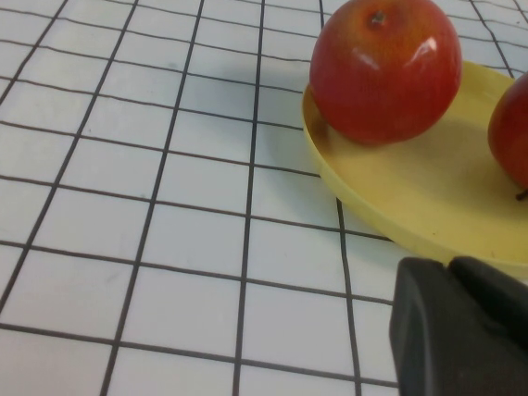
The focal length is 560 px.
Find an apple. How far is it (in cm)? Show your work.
Pixel: (386, 65)
Edge pixels: (352, 0), (419, 133)
Size in the image = √((419 - 352)² + (133 - 0)²) = 149 px
Physical size ≈ 8.0 cm
Depth = focal length × physical size / size in the image = 560 × 8.0 / 149 = 30.1 cm
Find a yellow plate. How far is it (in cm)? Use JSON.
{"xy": [433, 191], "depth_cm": 31.1}
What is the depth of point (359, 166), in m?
0.32
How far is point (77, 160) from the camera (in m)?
0.29
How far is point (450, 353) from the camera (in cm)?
7.5
